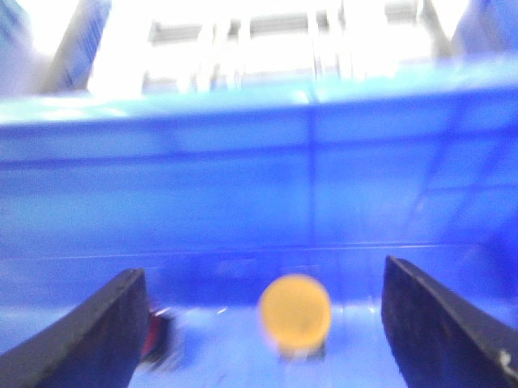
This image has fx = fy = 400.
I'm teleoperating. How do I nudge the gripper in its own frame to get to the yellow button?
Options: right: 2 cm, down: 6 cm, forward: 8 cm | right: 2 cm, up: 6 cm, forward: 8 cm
right: 2 cm, down: 6 cm, forward: 8 cm
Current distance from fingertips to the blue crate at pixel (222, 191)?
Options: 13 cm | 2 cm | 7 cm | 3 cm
13 cm
